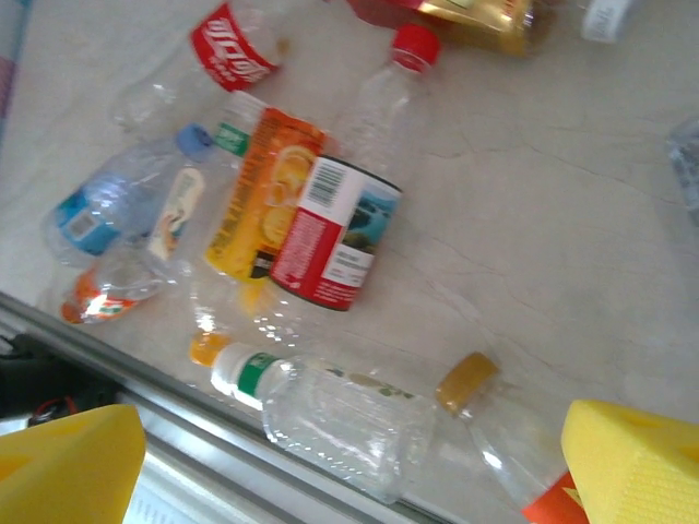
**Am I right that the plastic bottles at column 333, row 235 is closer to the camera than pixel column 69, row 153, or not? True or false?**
True.

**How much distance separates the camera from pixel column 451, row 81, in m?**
It's roughly 0.306m from the lens.

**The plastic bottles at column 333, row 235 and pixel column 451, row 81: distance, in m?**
Around 0.145m.

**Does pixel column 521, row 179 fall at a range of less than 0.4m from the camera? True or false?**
True.

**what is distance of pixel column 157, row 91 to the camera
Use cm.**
Depth: 38.9cm.

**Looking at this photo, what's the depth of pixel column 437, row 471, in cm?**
Roughly 28.6cm from the viewpoint.

